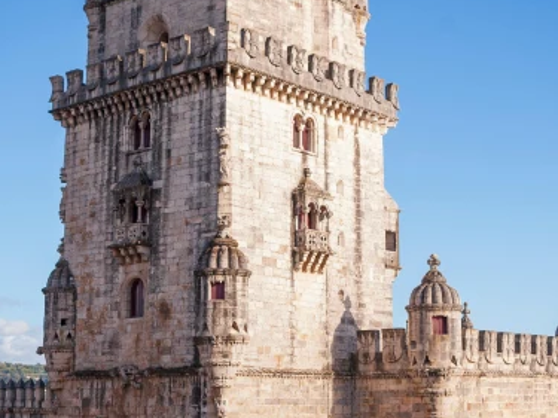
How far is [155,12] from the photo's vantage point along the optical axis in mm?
41383

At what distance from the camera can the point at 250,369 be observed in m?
37.1

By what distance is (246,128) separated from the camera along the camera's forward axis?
3841cm

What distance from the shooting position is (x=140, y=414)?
126 feet

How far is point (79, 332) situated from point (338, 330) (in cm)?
902

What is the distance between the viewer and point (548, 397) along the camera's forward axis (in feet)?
147

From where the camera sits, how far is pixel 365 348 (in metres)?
41.0

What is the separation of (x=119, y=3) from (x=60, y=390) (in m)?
14.0

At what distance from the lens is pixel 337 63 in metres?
42.1

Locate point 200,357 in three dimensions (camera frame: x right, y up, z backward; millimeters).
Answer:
(-2430, -4591, -36415)

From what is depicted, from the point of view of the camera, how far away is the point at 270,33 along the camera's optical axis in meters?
40.4

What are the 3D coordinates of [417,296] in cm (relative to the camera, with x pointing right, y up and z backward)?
(470, -298, -3979)

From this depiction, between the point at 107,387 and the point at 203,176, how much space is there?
800 cm

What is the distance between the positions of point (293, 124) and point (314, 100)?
4.07 ft

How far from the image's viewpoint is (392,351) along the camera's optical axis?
40377 millimetres

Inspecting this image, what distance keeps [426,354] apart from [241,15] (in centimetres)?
1293

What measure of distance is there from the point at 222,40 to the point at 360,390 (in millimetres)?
12999

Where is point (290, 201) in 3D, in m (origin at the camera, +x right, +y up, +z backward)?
(0.40, 0.25, -39.64)
